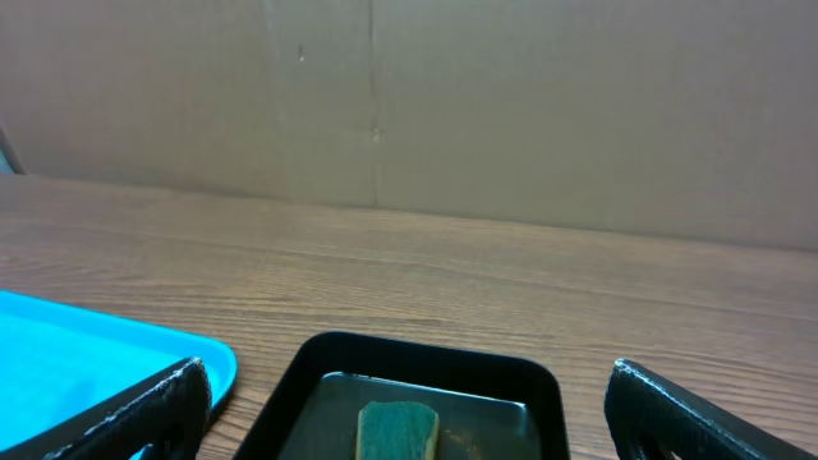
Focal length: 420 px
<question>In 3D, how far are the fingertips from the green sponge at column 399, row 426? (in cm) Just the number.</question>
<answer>19.3</answer>
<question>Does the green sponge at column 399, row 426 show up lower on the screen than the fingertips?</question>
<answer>Yes.</answer>
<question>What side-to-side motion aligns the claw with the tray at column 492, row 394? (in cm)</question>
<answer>right 6.6</answer>
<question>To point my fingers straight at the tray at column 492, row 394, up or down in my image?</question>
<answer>down</answer>
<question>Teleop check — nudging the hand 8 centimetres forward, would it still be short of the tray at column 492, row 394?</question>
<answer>Yes.</answer>
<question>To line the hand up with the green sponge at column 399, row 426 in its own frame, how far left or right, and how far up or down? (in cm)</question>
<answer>left 0.4, down 15.4</answer>
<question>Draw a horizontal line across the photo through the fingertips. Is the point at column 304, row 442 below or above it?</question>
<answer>Below.</answer>
